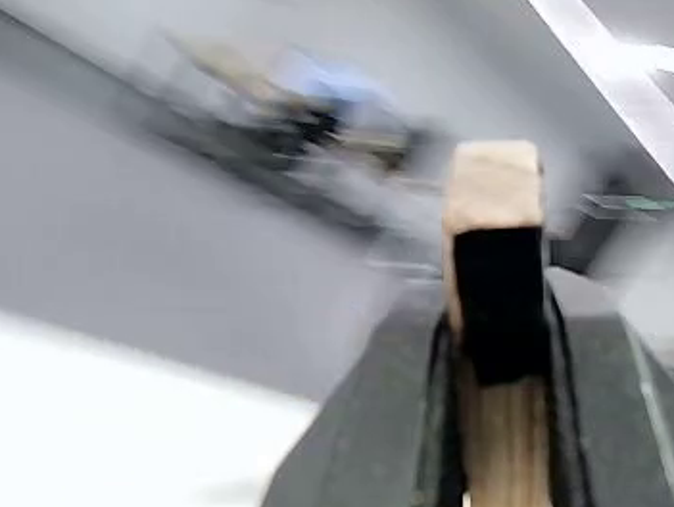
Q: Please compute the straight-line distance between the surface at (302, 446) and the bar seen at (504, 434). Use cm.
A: 3.2 centimeters
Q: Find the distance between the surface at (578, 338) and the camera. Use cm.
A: 6.7 centimeters
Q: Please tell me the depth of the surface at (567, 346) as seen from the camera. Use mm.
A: 68 millimeters
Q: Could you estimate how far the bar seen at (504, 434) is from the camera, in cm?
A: 8.0 centimeters
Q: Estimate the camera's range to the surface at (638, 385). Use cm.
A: 5.8 centimeters
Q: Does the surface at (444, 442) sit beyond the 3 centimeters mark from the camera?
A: yes
